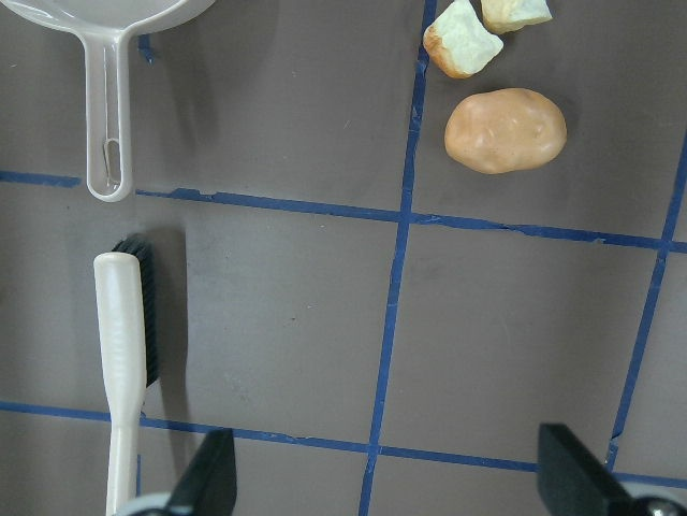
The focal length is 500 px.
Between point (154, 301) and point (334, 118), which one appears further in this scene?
point (154, 301)

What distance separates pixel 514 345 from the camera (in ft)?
1.567

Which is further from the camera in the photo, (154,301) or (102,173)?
(154,301)

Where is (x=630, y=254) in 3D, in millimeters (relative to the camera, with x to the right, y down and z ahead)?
(259, -3, 453)

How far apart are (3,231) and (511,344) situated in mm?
499

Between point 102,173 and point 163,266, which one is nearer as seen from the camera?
point 102,173

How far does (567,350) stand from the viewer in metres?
0.476

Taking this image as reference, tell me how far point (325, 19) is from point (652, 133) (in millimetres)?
297

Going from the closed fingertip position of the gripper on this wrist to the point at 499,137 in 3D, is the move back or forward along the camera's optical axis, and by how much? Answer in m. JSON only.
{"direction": "forward", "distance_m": 0.224}

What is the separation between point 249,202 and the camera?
0.460 metres

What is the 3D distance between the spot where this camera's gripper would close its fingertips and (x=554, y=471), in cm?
5.2

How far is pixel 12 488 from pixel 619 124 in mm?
712

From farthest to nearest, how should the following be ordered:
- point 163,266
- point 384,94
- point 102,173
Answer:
point 163,266
point 384,94
point 102,173

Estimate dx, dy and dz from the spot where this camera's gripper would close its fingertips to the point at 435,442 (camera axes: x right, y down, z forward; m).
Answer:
(0.079, 0.128, 0.344)

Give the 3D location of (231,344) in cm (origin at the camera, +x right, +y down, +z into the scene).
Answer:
(-11.2, 8.5, 49.1)

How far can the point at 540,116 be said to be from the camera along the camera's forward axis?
38.1 cm

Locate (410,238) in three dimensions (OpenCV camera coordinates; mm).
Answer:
(60, -18, 460)

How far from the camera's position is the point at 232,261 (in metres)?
0.473

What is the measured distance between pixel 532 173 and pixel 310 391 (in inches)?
11.59

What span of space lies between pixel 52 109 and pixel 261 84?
0.636 ft

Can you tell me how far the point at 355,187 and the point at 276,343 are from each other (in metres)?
0.170

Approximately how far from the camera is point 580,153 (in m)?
0.436

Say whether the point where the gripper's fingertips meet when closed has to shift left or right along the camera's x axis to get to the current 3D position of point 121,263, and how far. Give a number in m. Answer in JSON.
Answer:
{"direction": "left", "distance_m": 0.200}

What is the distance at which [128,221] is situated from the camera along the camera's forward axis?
47.0cm

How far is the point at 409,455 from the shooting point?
508 mm

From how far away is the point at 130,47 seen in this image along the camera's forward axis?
1.433 feet

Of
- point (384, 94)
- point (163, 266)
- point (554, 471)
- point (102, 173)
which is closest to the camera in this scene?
point (554, 471)
